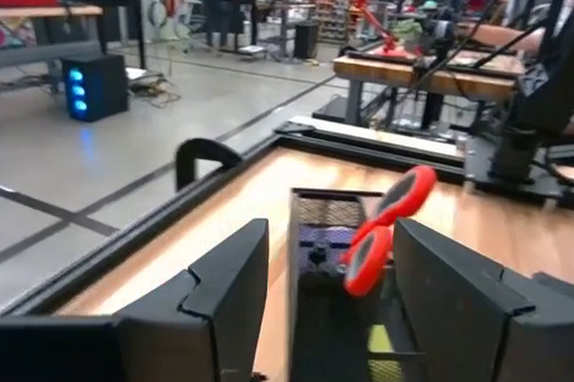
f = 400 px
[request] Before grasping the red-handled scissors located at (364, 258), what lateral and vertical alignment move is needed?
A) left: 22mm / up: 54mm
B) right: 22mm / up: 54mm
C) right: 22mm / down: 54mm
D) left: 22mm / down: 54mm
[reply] C)
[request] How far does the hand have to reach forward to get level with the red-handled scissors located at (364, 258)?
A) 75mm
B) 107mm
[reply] A)
